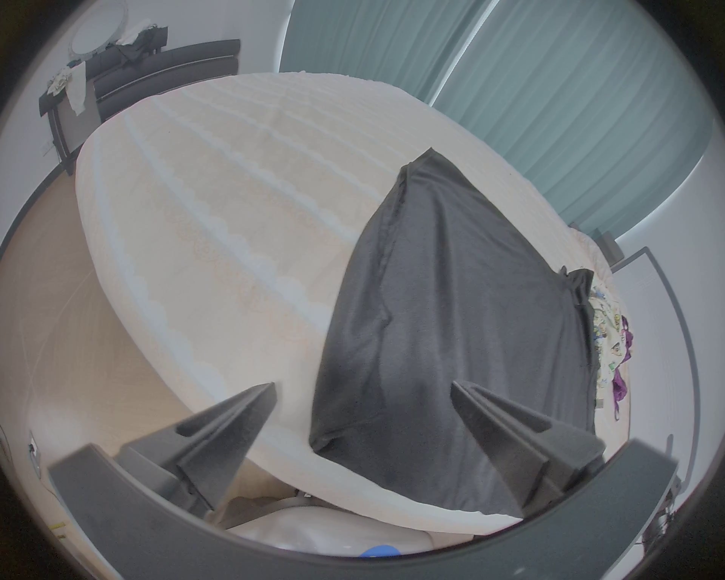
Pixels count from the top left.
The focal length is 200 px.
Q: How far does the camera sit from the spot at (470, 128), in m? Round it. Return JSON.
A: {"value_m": 1.03}
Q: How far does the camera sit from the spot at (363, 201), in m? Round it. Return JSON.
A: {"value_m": 0.20}
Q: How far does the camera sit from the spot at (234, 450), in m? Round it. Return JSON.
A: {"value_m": 0.05}
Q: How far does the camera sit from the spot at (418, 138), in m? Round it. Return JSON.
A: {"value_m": 0.38}
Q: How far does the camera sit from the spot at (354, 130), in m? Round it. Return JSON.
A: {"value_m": 0.29}
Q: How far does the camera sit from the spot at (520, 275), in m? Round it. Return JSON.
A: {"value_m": 0.25}
